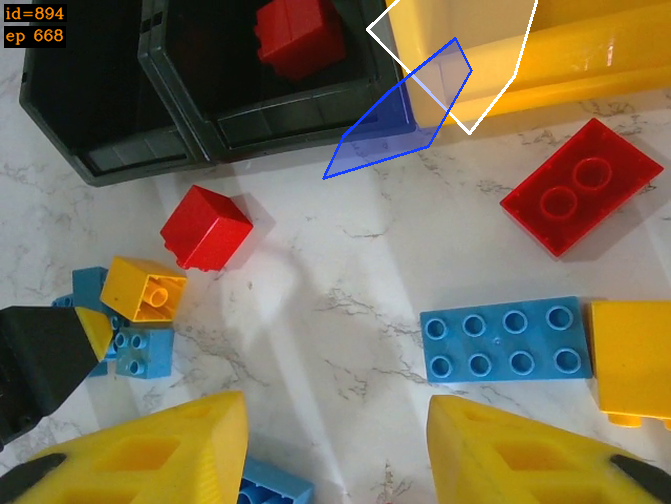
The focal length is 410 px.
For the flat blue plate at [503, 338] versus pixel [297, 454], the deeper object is pixel [297, 454].
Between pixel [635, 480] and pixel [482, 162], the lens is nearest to pixel [635, 480].
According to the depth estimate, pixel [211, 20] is 23 centimeters from the camera.
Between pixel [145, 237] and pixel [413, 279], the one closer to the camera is pixel [413, 279].
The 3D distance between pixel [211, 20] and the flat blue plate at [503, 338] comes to 22 centimeters.
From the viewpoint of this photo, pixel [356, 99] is 19 centimeters away.
